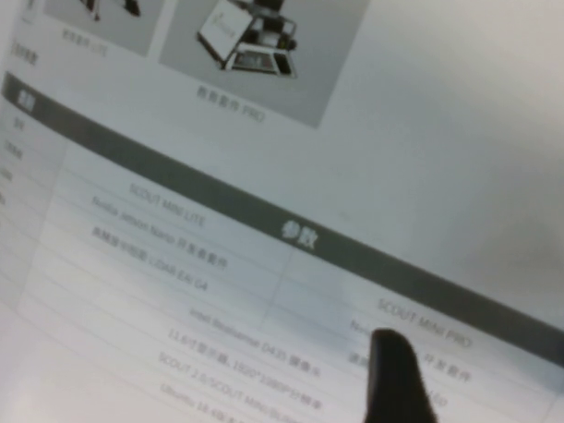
> At what distance from the camera does the point at (217, 171) appear (cm)?
14.7 cm.
> How much further from the lens than the point at (422, 218) is the point at (131, 392) (cm)?
2.7 cm.
> Guess how far the point at (257, 235) is from the lens. (Unit: cm)
14.5 cm.
> depth from camera for the point at (325, 264)
(Unit: cm)
14.1 cm.
